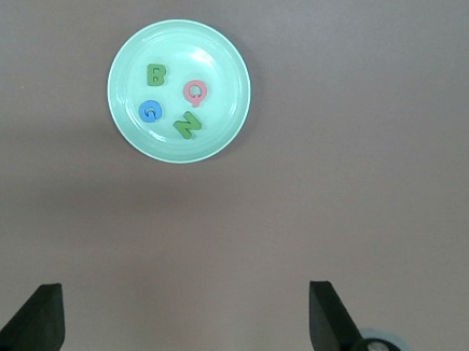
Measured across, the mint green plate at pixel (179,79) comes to 19.6 cm.
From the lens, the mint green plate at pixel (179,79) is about 59.6 cm away.
